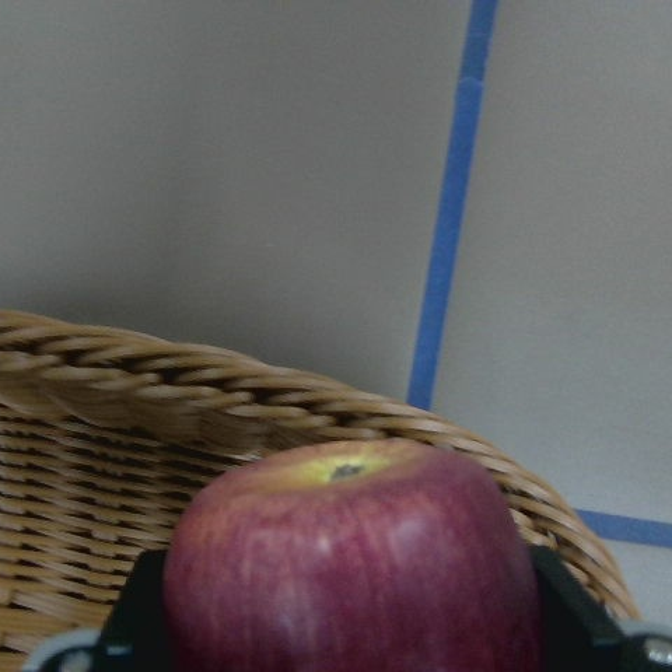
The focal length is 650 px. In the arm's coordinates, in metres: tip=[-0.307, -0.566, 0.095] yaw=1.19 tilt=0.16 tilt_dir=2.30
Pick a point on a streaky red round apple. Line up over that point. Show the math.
Streaky red round apple: pixel (350, 559)
Spot straight below the gripper: (342, 570)
Error right in the picture: about -0.003 m
Error up in the picture: about 0.012 m
Picture right, in the arm's axes = (cos(yaw), sin(yaw)) = (cos(1.19), sin(1.19)) = (0.372, 0.928)
Picture up, in the arm's axes = (-sin(yaw), cos(yaw)) = (-0.928, 0.372)
Move = error right * picture right + error up * picture up = -0.003 * (0.372, 0.928) + 0.012 * (-0.928, 0.372) = (-0.012, 0.002) m
Target = tip + move = (-0.307, -0.566) + (-0.012, 0.002) = (-0.319, -0.564) m
Length of the move = sqrt((-0.012)^2 + 0.002^2) = 0.012 m
Lined up before moving (within 0.02 m)? 0.012 < 0.02, so yes
